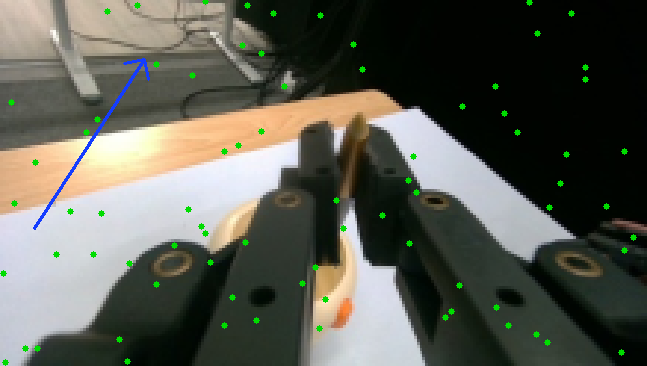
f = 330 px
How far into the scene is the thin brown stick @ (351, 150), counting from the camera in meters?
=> 0.10 meters
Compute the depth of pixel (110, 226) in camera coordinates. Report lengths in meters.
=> 0.29 meters
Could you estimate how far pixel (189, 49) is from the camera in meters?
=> 1.76 meters
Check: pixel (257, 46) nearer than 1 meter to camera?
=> no
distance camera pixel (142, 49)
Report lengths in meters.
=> 1.61 meters
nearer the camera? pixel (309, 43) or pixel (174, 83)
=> pixel (174, 83)
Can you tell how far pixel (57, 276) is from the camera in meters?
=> 0.25 meters
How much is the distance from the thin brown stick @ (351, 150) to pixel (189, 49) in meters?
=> 1.94 meters
